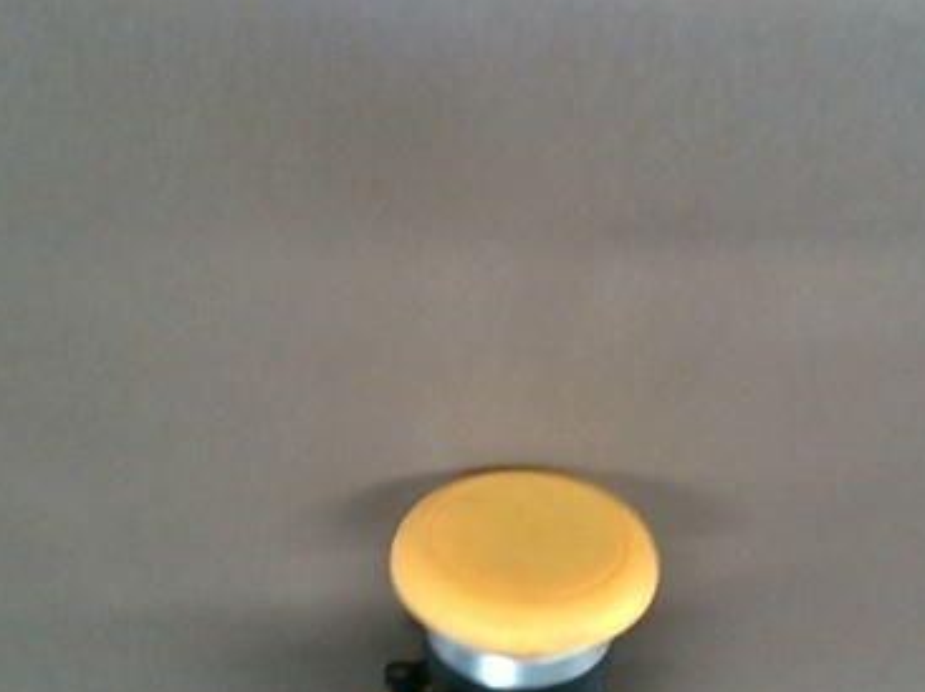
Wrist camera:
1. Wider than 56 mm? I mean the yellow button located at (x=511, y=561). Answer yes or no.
no
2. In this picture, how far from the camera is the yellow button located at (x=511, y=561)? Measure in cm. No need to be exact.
It's 14 cm away.
